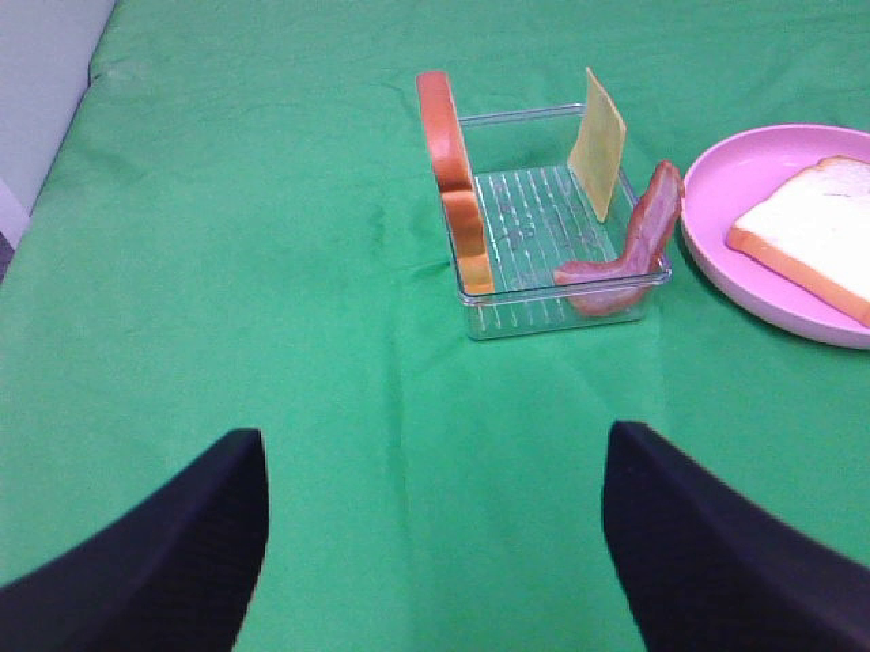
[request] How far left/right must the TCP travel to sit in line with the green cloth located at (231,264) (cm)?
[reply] Left: 14.4 centimetres.
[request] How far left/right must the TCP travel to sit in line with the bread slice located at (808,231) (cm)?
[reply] Right: 25.8 centimetres.
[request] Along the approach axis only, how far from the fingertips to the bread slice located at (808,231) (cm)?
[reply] About 33.7 centimetres.
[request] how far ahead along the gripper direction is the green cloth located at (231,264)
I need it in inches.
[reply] About 14.9 inches.
